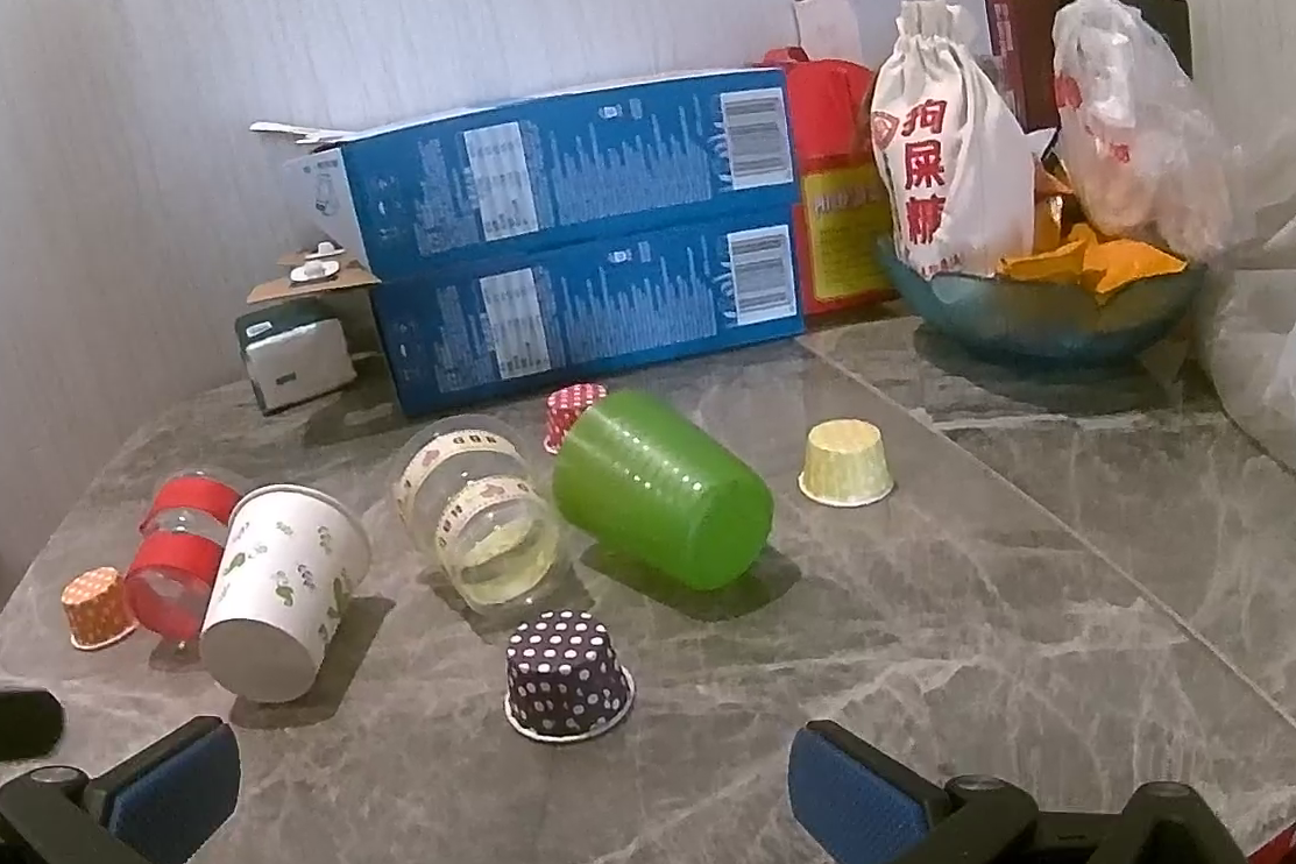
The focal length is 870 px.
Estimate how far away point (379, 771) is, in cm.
31.7
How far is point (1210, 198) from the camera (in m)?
0.372
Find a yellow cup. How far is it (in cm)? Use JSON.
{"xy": [847, 466], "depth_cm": 40.1}
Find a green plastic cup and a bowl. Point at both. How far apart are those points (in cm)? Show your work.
Green plastic cup: at (639, 476), depth ≈ 36.2 cm
Bowl: at (1021, 324), depth ≈ 44.8 cm
Difference in the image plane ≈ 26.8 cm
Depth difference = 44.8 − 36.2 = 8.6 cm
Straight-line distance = √(difference in the image plane² + depth difference²) = √(26.8² + 8.6²) = 28.1 cm
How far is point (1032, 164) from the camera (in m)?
0.467
